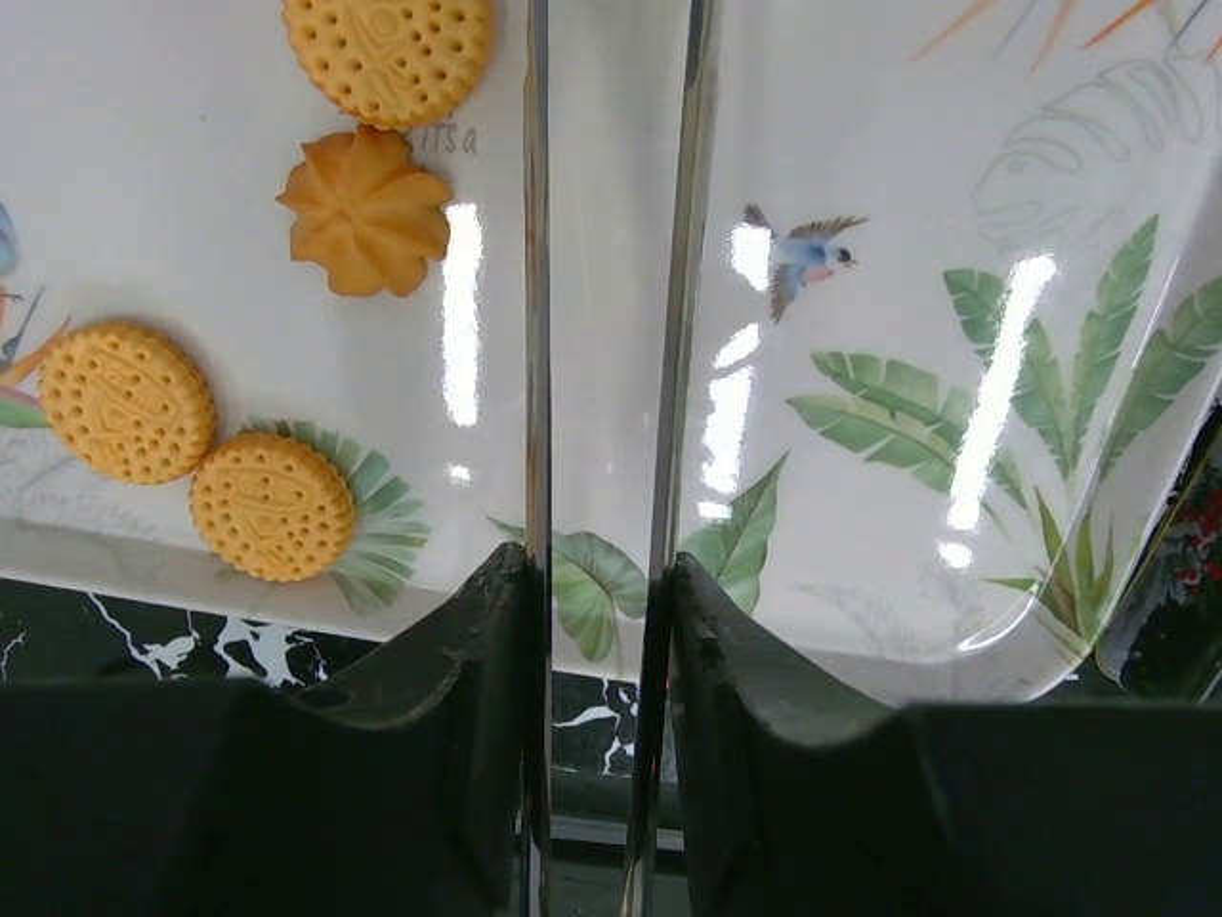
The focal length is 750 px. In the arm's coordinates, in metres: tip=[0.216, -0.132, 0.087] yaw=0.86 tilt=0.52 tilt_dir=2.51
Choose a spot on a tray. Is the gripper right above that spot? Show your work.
Tray: pixel (930, 459)
Spot straight below the gripper: (617, 449)
Offset right in the picture ≈ 0.090 m
Offset up in the picture ≈ 0.000 m
Picture right, in the arm's axes = (cos(yaw), sin(yaw)) = (cos(0.86), sin(0.86)) = (0.652, 0.758)
Picture up, in the arm's axes = (-sin(yaw), cos(yaw)) = (-0.758, 0.652)
Move = offset right · picture right + offset up · picture up = 0.090 · (0.652, 0.758) + 0.000 · (-0.758, 0.652) = (0.059, 0.068) m
Target = tip + move = (0.216, -0.132) + (0.059, 0.068) = (0.275, -0.064) m
Distance to move = √(0.059² + 0.068²) = 0.090 m
Lined up (within 0.02 m)? 0.090 ≥ 0.02, so no
